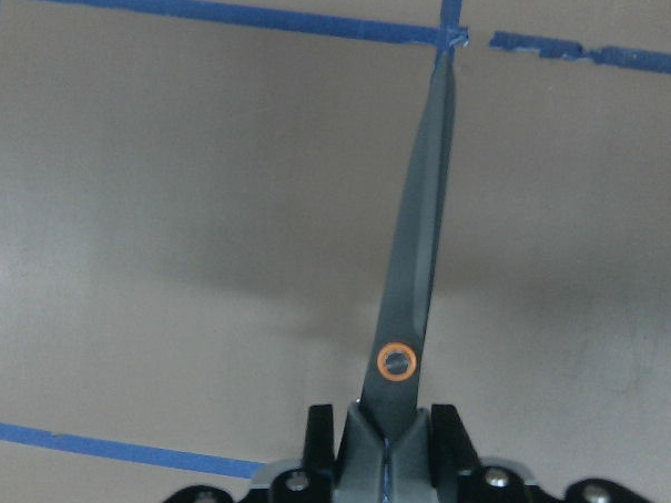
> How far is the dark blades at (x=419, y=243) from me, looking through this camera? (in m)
Approx. 0.151m
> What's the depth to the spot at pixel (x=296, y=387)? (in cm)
Approx. 27.7cm
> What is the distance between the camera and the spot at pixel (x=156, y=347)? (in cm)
Approx. 28.0cm
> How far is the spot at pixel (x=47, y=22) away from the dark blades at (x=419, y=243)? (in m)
Approx. 0.242m
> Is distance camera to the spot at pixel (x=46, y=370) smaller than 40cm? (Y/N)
Y
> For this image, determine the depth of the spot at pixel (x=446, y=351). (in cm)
Approx. 27.0cm
